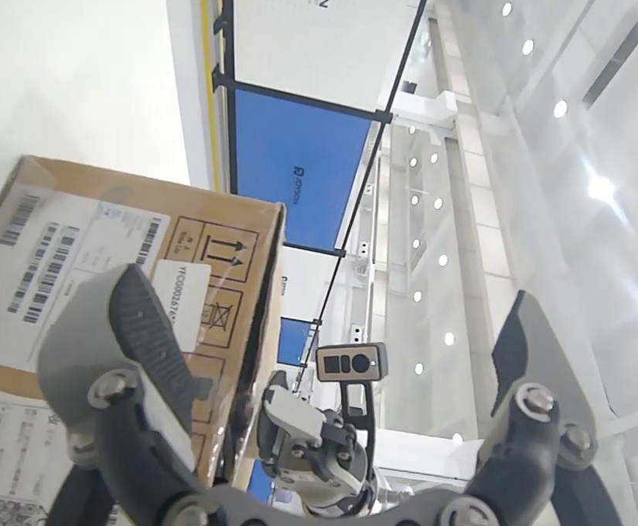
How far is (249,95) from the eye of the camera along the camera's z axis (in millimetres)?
2484

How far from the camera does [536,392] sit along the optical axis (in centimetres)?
7.6

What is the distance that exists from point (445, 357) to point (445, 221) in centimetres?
234.9

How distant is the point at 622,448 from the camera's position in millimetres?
3610

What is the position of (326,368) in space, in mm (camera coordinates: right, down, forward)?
(8, 103, 358)

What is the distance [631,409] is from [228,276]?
5.028 metres

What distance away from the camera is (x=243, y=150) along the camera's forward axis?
2817 millimetres

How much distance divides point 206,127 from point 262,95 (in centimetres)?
41.9

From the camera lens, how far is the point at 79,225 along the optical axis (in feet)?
0.731

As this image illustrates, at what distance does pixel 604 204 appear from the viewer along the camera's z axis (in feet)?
13.950

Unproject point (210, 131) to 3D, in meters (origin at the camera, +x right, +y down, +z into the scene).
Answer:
(-0.729, -0.888, 2.539)

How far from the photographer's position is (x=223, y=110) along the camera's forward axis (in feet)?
8.576

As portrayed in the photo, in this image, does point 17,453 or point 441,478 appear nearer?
point 17,453

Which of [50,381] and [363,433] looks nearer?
[50,381]

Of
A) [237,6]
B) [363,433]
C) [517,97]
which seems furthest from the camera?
[517,97]

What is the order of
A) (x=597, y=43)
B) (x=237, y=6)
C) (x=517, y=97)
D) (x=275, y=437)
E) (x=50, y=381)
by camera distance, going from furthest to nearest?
1. (x=517, y=97)
2. (x=597, y=43)
3. (x=237, y=6)
4. (x=275, y=437)
5. (x=50, y=381)

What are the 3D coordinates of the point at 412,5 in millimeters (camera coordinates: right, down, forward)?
(487, -1362, 1951)

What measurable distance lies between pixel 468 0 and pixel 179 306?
854.1 centimetres

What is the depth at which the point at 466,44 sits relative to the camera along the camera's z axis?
648.8 cm

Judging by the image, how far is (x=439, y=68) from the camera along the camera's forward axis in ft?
21.315

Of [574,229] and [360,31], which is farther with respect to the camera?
[574,229]

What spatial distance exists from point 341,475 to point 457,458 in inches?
205.95

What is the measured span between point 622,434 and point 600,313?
4.401 ft
